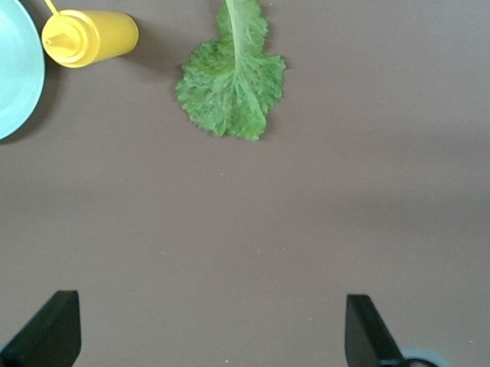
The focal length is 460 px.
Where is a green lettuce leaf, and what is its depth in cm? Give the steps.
Location: (229, 87)
Edge pixels: (207, 130), (262, 18)
Span in pixels = sqrt((262 - 207)^2 + (130 - 18)^2) = 125 px
True span ≈ 14.0 cm
Depth = focal length * true span / span in pixels = 460 * 14.0 / 125 = 51.5 cm
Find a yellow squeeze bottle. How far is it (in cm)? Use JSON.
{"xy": [77, 38], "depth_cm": 36.2}
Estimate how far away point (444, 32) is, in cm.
50.0
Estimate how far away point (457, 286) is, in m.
0.577
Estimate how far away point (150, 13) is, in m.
0.503
